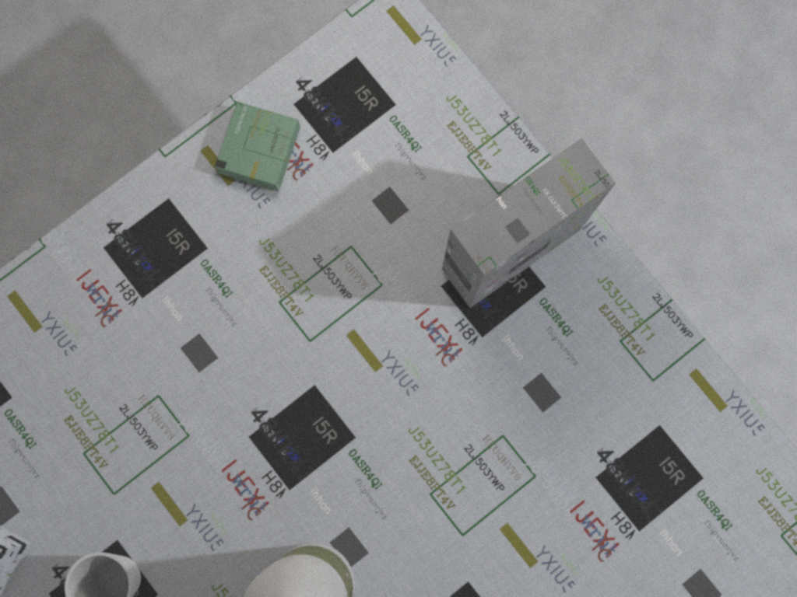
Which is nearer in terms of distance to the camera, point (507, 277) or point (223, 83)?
point (507, 277)

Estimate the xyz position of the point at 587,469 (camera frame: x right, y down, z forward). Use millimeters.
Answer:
(202, 183, 1201)

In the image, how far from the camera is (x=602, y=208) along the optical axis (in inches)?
74.37

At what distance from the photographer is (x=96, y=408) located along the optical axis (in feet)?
3.97

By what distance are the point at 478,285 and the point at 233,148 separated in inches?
13.00

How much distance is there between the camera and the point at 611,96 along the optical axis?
6.293 ft

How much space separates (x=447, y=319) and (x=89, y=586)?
1.530 feet

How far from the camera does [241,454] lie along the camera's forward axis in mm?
1204

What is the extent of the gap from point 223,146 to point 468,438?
1.361 feet

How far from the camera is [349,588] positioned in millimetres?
1085

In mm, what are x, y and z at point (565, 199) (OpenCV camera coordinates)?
(153, -91, 1030)

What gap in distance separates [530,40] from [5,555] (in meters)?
1.24

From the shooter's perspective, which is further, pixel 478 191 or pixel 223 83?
pixel 223 83

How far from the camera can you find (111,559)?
1.17 metres

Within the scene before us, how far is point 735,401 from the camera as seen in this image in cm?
121.1

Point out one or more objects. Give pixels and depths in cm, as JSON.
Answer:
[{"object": "box", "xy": [258, 146], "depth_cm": 122.5}]

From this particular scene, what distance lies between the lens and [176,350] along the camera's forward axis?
122.0cm

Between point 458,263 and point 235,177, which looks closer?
point 458,263
